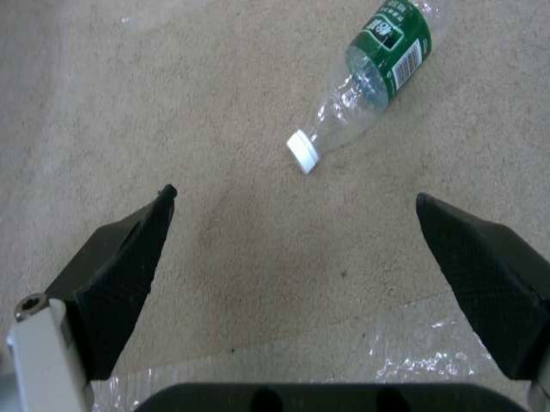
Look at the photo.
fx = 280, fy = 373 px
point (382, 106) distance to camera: 0.258 metres
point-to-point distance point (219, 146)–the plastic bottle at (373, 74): 0.163 metres
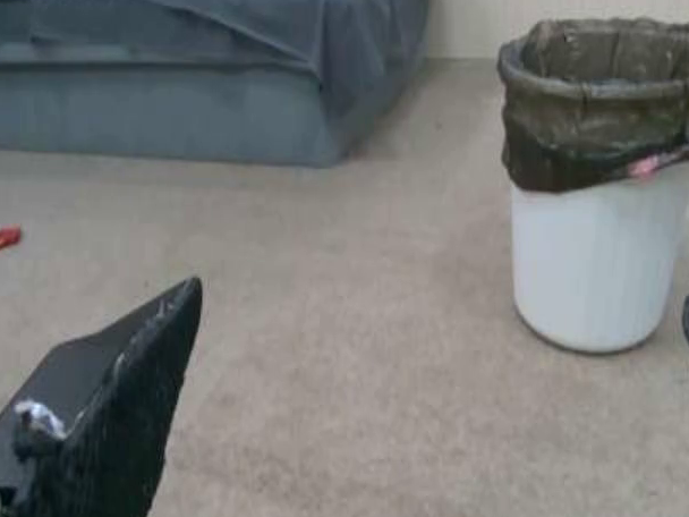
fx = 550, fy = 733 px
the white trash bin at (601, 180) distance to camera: 0.579 metres
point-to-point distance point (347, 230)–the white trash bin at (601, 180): 0.497 metres
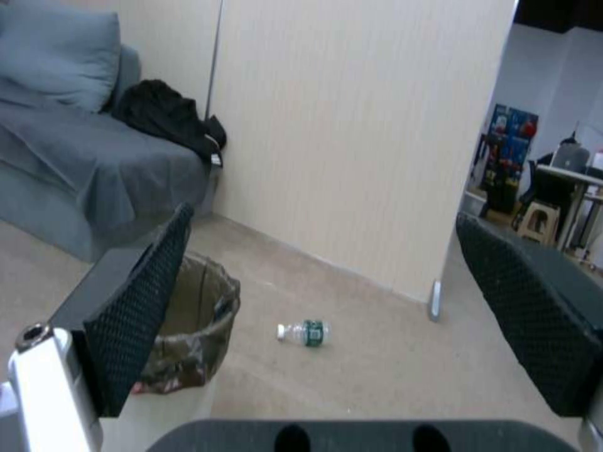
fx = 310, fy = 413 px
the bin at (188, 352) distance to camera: 0.436 metres
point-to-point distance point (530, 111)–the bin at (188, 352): 8.608 metres
